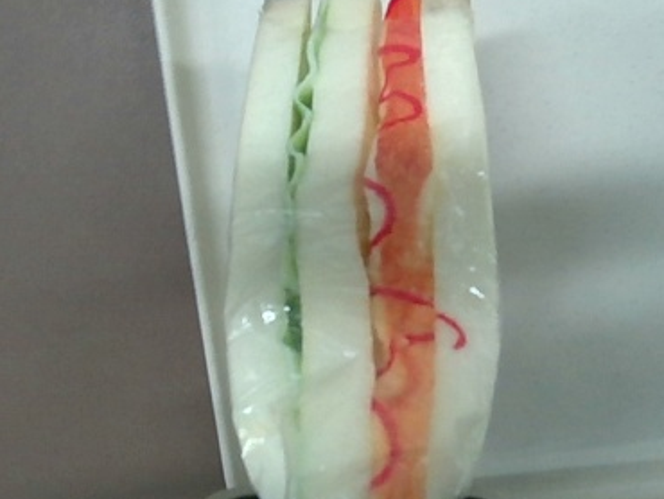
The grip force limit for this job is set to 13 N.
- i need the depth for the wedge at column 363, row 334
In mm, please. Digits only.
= 114
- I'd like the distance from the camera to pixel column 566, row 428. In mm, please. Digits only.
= 241
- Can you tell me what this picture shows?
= A close-up of a plastic-wrapped white-bread sandwich, with a frilly green layer and an orange layer with red strands, against a white and grey background.
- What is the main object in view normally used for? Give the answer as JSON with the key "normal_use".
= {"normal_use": "eating, as a snack or light meal"}
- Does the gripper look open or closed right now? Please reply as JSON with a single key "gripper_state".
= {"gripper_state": "unclear, only small dark tips show at the bottom edge"}
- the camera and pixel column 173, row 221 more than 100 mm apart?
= Yes.
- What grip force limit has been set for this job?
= 13 N
